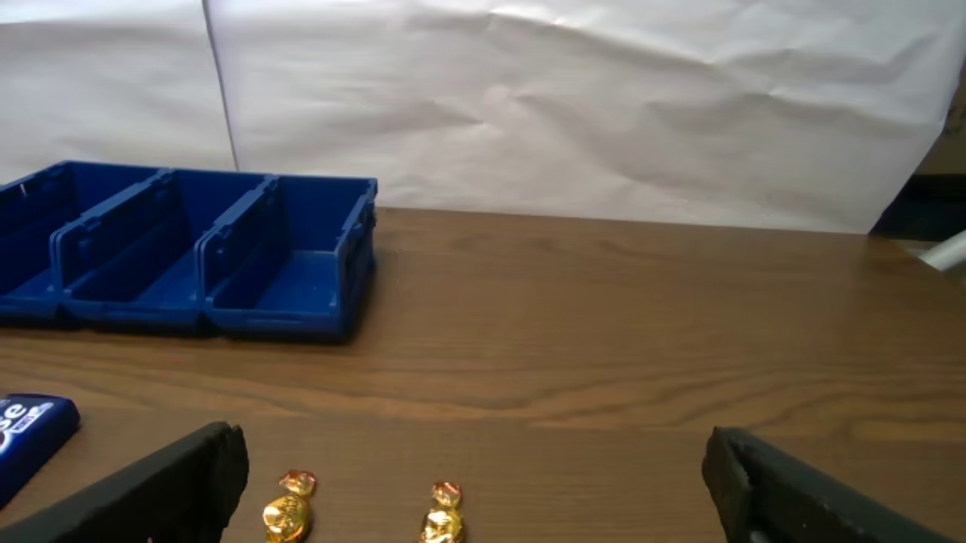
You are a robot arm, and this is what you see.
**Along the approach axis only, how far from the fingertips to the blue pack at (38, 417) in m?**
0.125

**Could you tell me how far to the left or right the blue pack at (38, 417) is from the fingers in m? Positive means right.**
-0.248

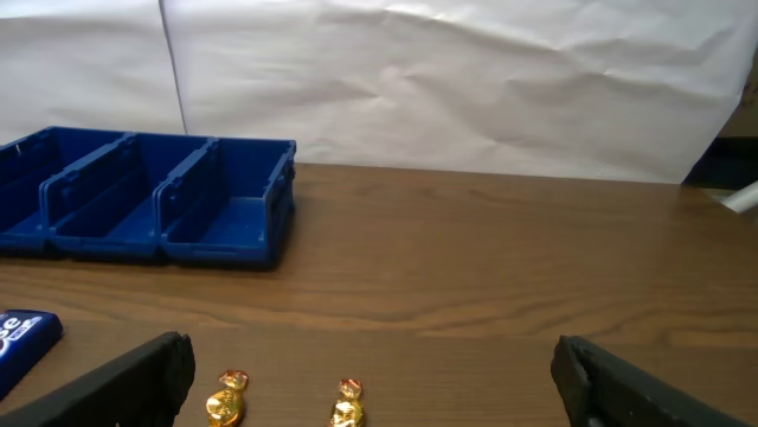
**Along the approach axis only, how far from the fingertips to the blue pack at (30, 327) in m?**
0.125

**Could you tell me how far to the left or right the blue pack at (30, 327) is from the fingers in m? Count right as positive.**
-0.248

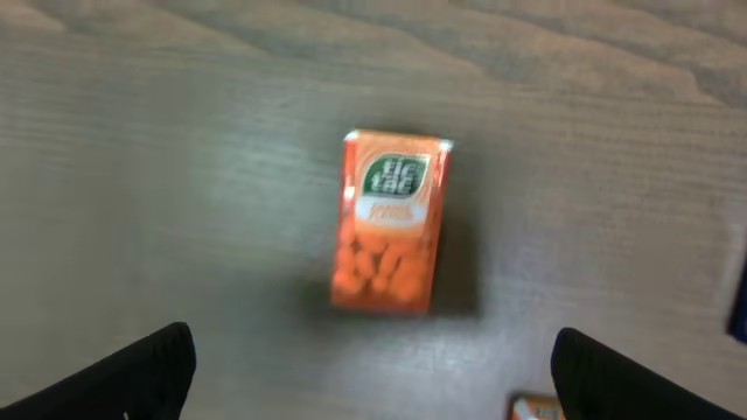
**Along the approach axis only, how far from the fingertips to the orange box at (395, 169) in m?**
0.056

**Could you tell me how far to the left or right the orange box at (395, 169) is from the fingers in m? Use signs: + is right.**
0.007

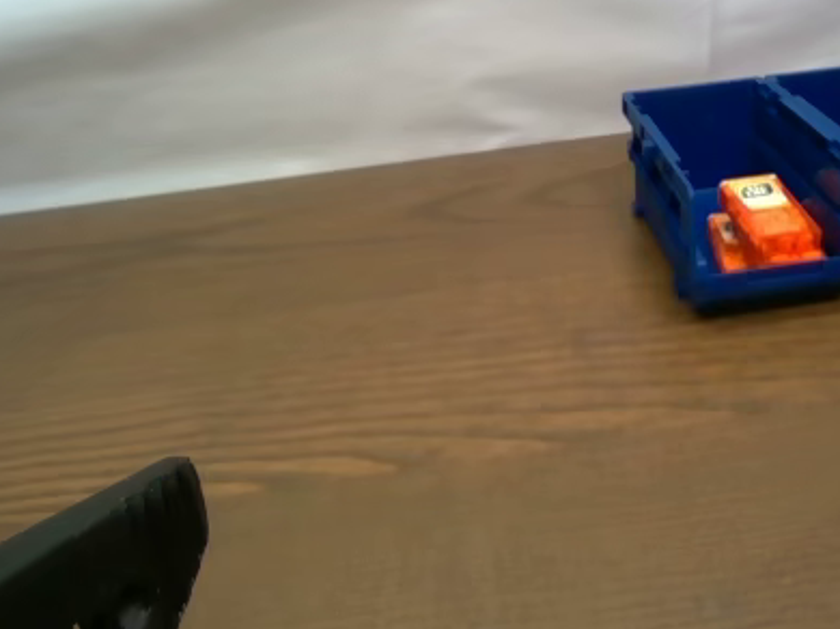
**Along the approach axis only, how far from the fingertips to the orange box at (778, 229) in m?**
0.285

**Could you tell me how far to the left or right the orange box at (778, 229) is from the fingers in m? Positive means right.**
0.120

